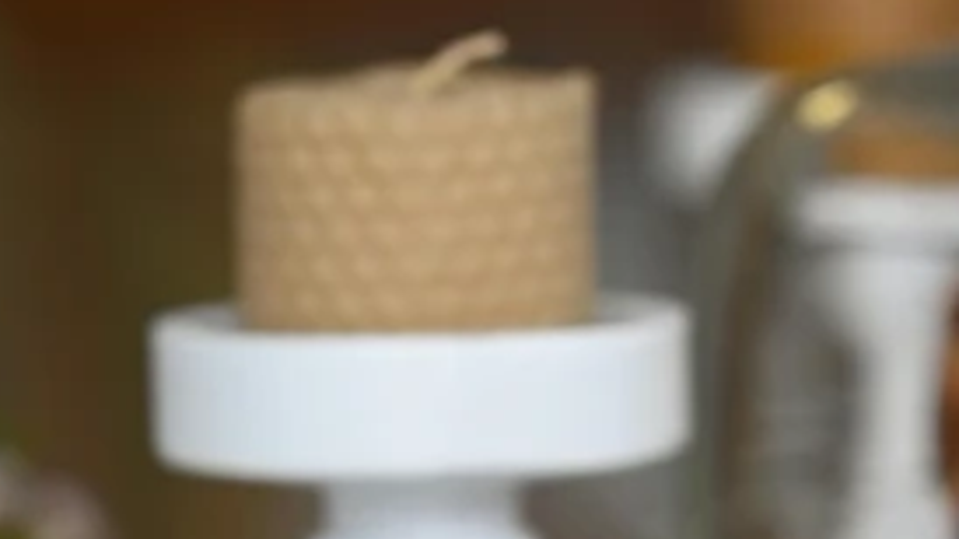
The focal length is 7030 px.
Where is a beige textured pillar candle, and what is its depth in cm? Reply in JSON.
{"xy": [414, 197], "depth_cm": 103.4}
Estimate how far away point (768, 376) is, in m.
1.243
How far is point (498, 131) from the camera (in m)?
1.035
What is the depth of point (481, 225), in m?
1.039
